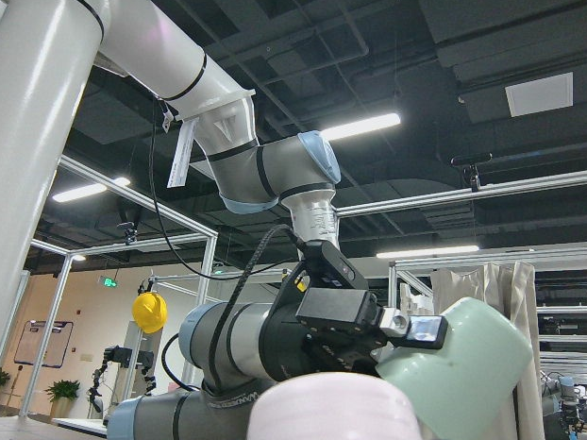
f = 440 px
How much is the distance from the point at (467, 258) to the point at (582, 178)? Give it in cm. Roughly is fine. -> Just about 77 centimeters.
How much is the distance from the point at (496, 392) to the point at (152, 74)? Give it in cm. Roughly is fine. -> Just about 69 centimeters.
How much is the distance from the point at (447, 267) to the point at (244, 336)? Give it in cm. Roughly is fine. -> Just about 176 centimeters.
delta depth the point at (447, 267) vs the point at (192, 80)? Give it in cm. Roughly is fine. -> by 124 centimeters
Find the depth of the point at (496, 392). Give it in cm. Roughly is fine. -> I'd say 33 centimeters.
